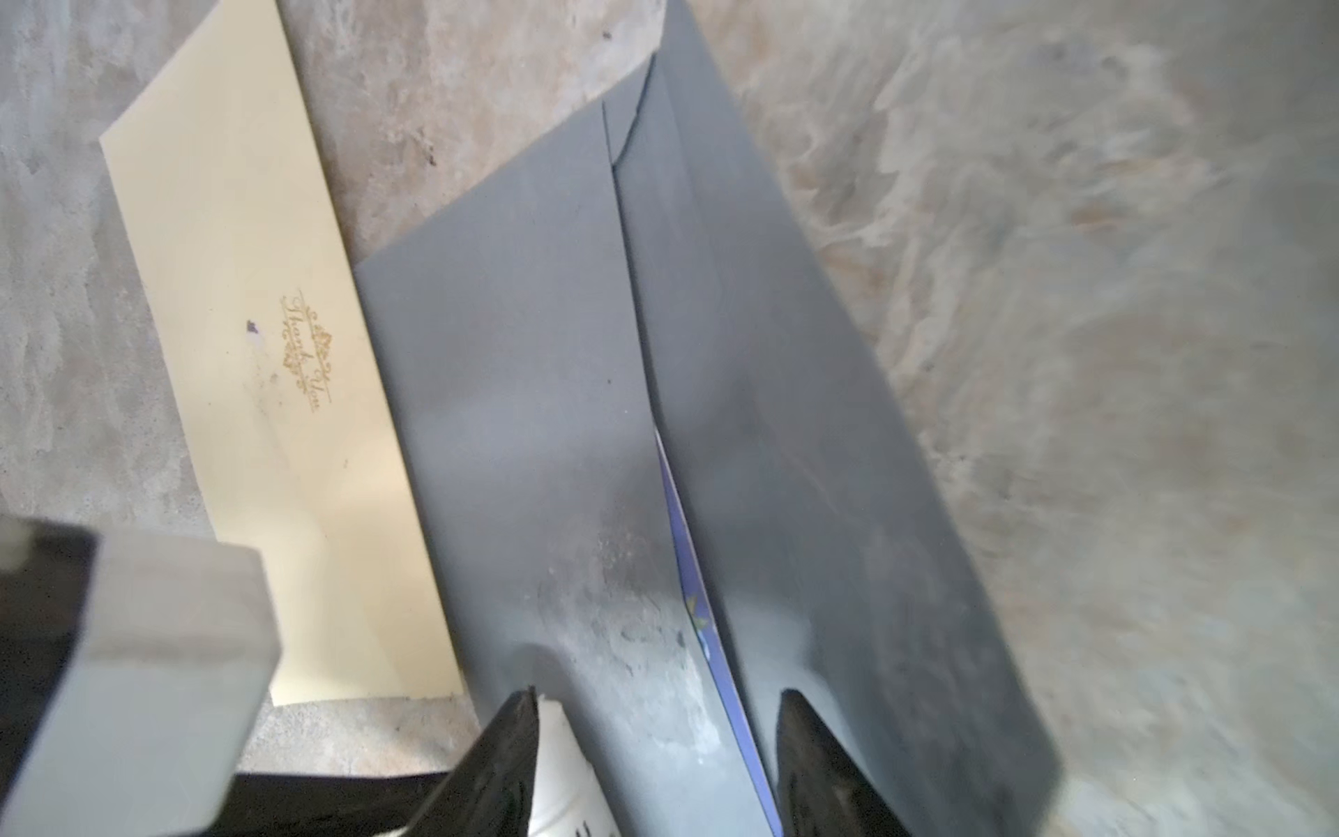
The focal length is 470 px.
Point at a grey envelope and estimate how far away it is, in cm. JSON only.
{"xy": [611, 298], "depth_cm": 11.3}
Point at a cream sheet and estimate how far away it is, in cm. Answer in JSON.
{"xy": [211, 149], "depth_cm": 16.1}
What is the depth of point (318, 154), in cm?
14.7
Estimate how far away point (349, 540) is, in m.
0.159
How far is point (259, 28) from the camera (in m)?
0.146
